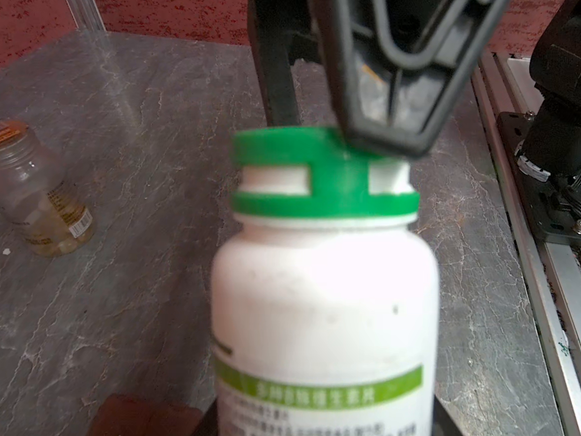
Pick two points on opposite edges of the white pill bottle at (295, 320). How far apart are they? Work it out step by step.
Actual span ≈ 4.2 cm
Endpoints: (212, 320), (437, 320)
Span in pixels = 437 - 212 = 225 px
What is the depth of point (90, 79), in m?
0.490
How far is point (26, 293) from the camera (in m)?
0.256
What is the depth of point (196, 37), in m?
0.663
